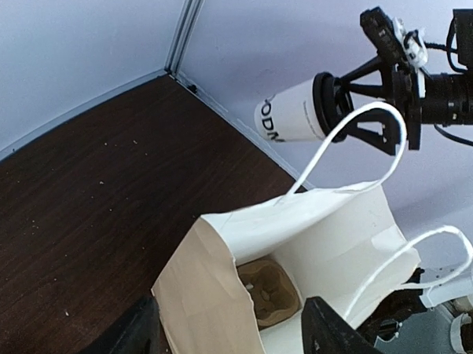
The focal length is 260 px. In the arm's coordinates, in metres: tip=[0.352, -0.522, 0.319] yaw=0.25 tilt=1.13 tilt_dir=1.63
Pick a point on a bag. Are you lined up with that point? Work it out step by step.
Bag: pixel (337, 241)
Spot straight below the gripper: (150, 334)
Offset right in the picture ≈ 0.173 m
Offset up in the picture ≈ 0.097 m
Picture right, in the arm's axes = (cos(yaw), sin(yaw)) = (cos(0.25), sin(0.25)) = (0.969, 0.247)
Picture up, in the arm's axes = (-sin(yaw), cos(yaw)) = (-0.247, 0.969)
Move = offset right × picture right + offset up × picture up = 0.173 × (0.969, 0.247) + 0.097 × (-0.247, 0.969) = (0.144, 0.137) m
Target = tip + move = (0.352, -0.522) + (0.144, 0.137) = (0.496, -0.385) m
Length of the move = √(0.144² + 0.137²) = 0.199 m
Lined up (within 0.02 m)? 0.199 ≥ 0.02, so no
